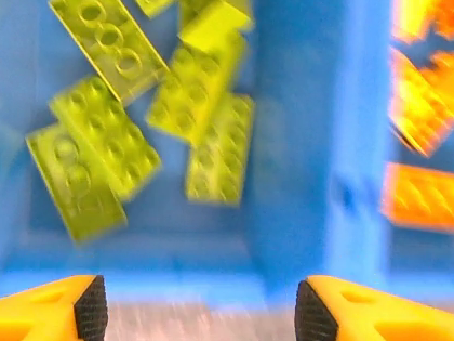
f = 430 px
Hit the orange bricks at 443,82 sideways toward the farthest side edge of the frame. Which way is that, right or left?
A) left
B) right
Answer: A) left
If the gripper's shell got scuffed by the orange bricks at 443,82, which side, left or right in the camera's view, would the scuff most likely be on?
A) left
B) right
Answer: B) right
